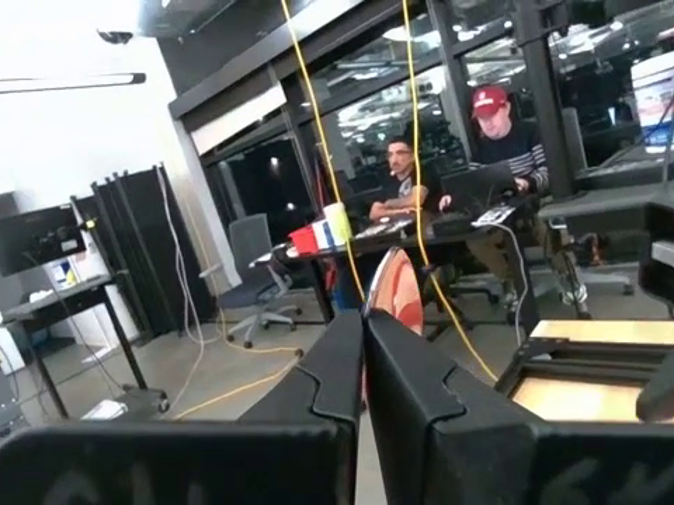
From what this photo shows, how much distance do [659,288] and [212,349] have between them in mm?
3949

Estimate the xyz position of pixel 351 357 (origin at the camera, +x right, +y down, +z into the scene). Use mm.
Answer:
(2, 18, 80)

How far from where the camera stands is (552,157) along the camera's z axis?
918mm

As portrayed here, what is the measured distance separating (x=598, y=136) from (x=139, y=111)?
409.0 centimetres

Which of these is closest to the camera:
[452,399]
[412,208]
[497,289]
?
[452,399]

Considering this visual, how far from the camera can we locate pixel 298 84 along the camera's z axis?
3.885 metres

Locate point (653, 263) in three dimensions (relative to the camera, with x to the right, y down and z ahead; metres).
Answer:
(0.159, 0.005, 0.234)

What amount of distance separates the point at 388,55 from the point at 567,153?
115.61 inches

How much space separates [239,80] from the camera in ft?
13.439

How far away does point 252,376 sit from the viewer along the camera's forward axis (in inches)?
122.08

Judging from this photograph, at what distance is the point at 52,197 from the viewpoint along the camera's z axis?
4.200 m

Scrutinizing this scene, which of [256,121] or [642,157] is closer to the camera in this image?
[642,157]

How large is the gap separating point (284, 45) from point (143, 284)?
2.702 metres

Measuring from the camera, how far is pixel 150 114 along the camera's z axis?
4566 millimetres

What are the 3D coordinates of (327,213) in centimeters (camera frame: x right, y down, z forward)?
(-5.2, -20.3, 239.0)

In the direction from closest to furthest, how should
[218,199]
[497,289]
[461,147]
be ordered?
[497,289], [461,147], [218,199]

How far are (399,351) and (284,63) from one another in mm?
4144

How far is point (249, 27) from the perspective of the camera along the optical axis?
3956mm

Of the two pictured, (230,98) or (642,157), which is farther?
(230,98)

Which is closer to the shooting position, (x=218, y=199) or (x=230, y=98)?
(x=230, y=98)

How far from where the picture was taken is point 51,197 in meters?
4.196

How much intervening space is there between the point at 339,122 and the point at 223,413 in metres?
2.468

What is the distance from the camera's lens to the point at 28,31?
3387mm
